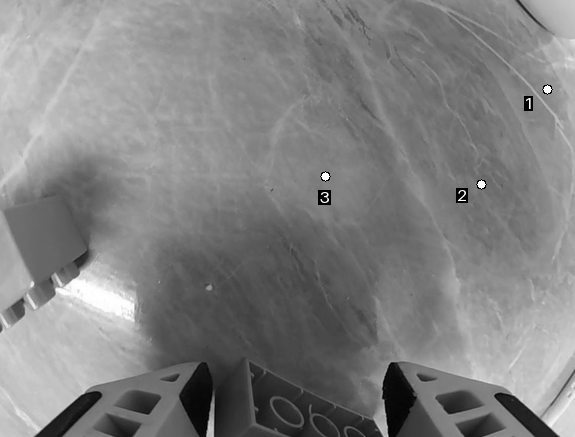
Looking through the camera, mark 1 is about 10.1 centimeters away.
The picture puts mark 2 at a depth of 10.0 centimeters.
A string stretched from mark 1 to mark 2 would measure 7.0 centimeters.
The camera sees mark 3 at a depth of 9.1 centimeters.
